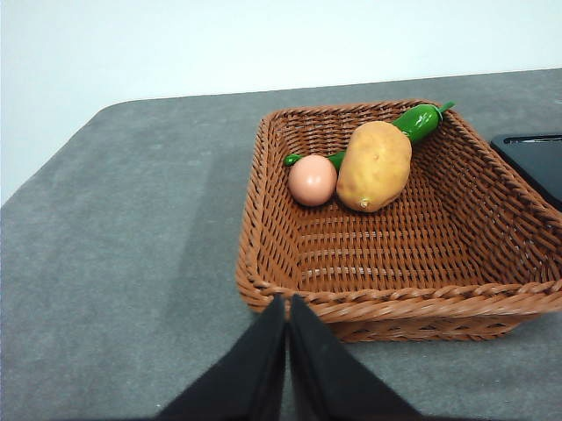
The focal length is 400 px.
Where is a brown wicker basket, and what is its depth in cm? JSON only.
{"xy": [457, 260], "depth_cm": 29.5}
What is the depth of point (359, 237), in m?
0.325
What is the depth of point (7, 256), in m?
0.344
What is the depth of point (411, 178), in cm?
39.9
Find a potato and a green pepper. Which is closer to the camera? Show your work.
Potato: pixel (375, 166), depth ≈ 31.1 cm
Green pepper: pixel (420, 120), depth ≈ 38.7 cm
Compare the depths: 31.1 < 38.7
Closer to the camera: potato
